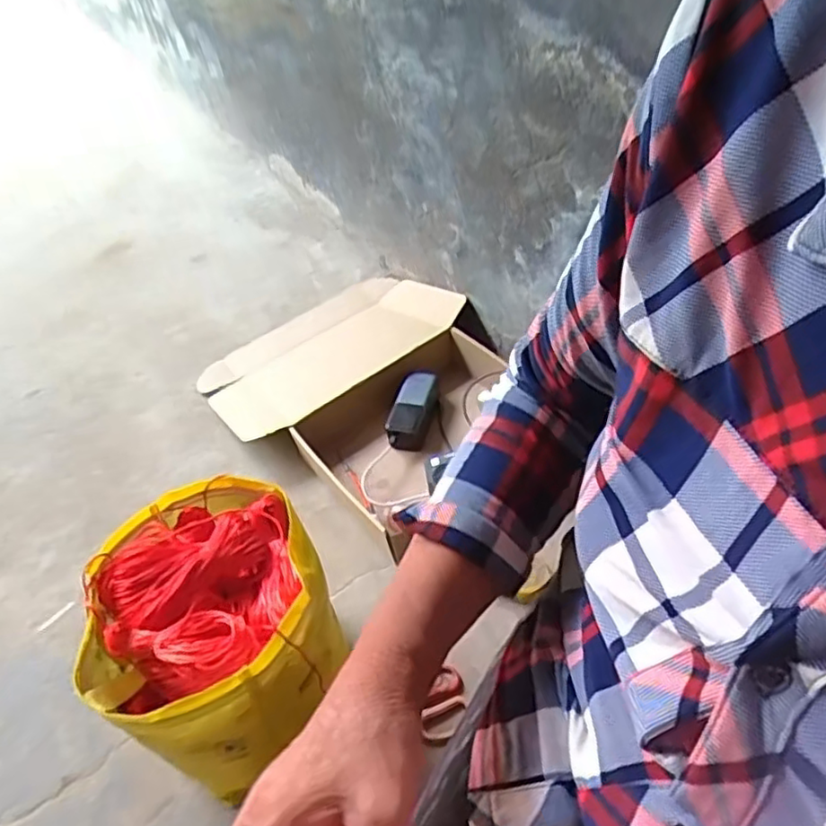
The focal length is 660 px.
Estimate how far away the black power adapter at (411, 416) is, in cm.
104.3
